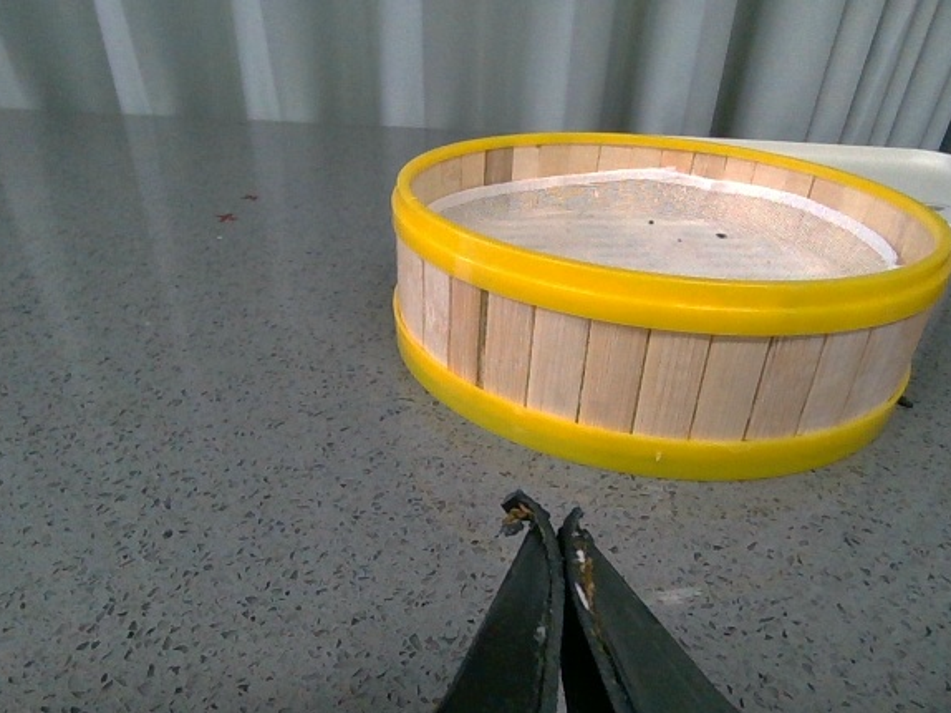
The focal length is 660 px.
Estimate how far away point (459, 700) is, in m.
0.07
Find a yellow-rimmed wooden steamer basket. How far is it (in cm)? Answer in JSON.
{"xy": [612, 365], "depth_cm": 19.8}
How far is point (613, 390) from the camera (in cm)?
20.2
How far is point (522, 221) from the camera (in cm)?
34.8
